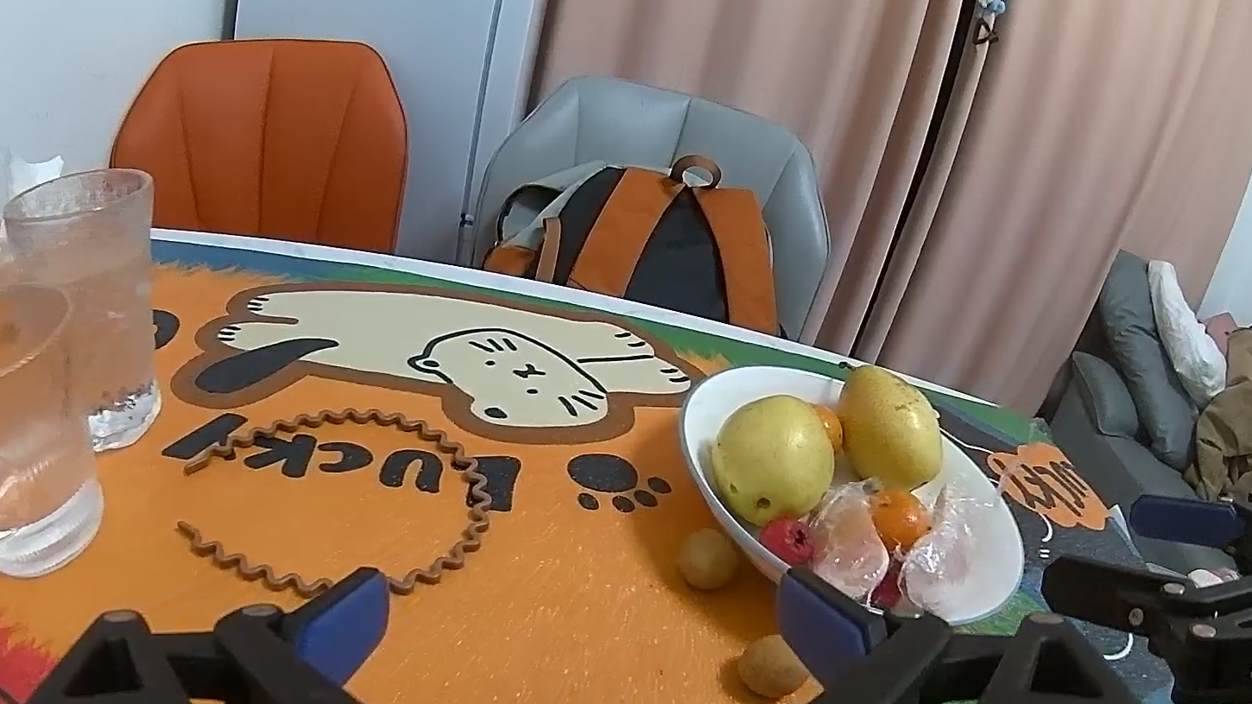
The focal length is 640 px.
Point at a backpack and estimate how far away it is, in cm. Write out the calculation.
Pixel: (657, 237)
Endpoints: (512, 194), (770, 253)
Apparent size = √((770 − 512)² + (253 − 194)²) = 265 px
Physical size ≈ 33.4 cm
Distance = focal length × physical size / apparent size = 640 × 33.4 / 265 = 80.7 cm
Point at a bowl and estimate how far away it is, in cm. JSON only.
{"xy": [997, 569], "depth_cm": 27.8}
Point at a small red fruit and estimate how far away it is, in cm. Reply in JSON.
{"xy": [787, 538], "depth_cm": 26.7}
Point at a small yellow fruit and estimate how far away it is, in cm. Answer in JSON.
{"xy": [710, 557], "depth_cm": 27.0}
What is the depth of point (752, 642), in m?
0.259
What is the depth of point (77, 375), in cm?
20.0
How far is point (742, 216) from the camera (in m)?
0.764
